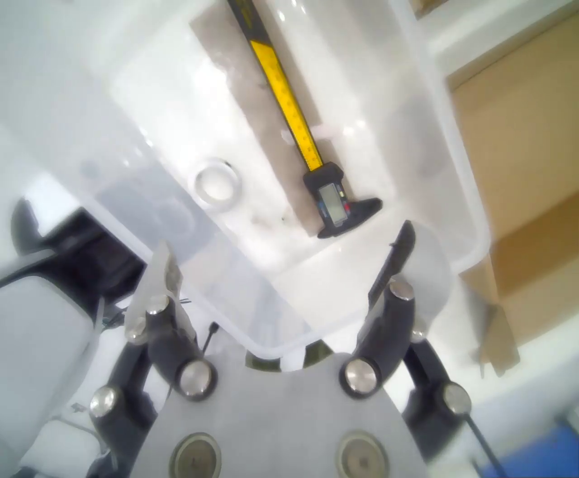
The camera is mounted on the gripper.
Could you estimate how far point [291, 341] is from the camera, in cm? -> about 18.5 cm
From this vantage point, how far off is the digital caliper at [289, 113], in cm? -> about 18.1 cm
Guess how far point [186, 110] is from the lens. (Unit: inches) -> about 7.4 in
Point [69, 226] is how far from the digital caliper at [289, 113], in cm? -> about 79.8 cm
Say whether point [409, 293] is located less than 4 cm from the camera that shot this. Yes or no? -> no
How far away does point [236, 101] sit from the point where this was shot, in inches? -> about 7.2 in
